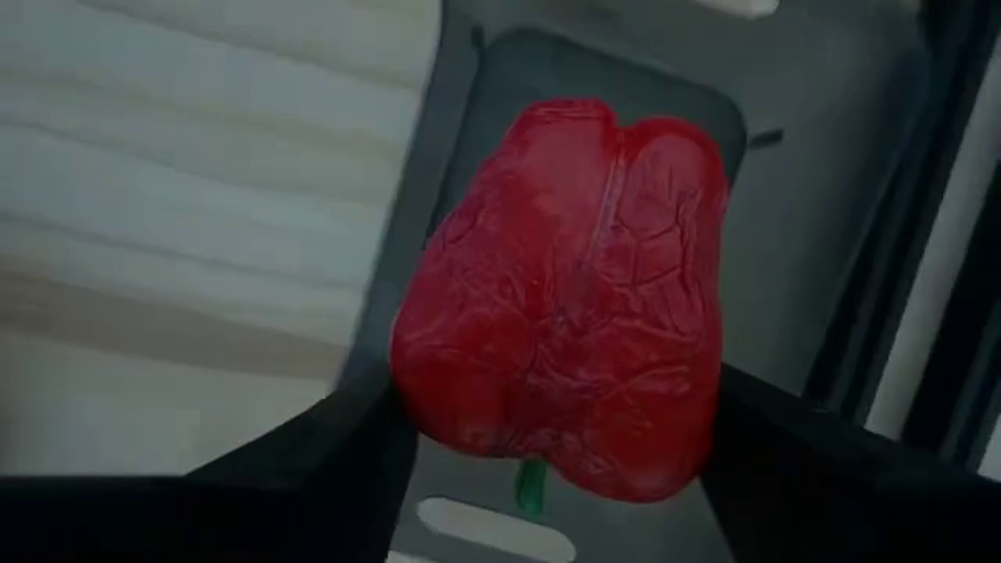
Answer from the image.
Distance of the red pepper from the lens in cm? 8
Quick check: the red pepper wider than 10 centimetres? no
